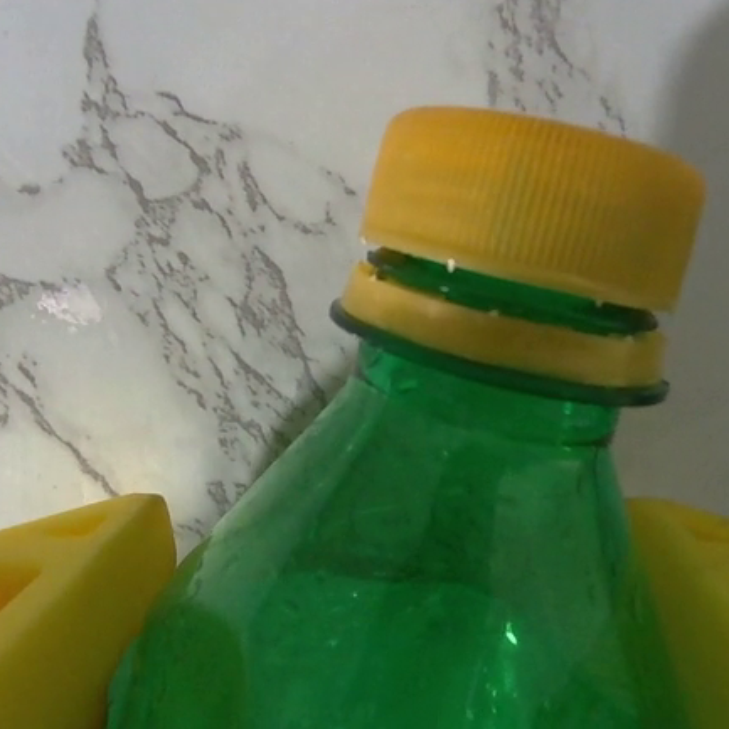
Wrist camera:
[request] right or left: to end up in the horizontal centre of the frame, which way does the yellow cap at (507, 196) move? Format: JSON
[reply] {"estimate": "left"}
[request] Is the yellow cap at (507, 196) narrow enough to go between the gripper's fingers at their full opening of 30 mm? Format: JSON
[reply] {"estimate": true}
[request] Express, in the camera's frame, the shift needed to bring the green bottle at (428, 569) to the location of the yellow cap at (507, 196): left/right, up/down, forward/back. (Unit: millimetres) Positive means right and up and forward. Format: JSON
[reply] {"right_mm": 8, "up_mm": 37, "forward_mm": 0}
